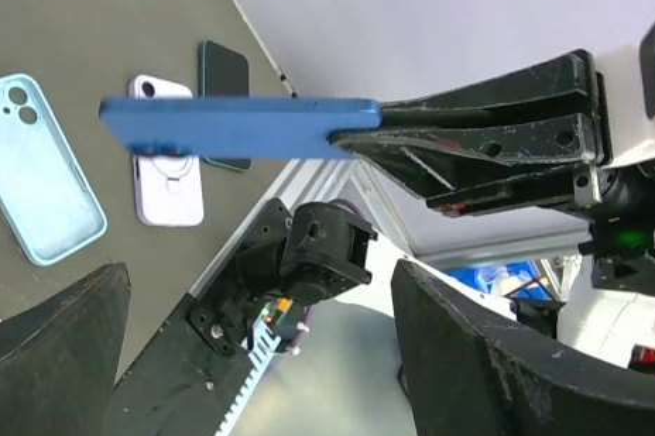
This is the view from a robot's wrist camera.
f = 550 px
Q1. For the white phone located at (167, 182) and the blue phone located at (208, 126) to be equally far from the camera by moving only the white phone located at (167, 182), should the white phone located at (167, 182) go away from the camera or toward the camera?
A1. Toward the camera.

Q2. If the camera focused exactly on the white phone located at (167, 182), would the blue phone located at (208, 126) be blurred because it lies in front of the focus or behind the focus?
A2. In front of the focus.

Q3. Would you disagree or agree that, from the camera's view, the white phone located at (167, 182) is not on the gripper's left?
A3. Disagree.

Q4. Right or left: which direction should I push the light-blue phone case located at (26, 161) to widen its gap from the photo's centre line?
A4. Left.

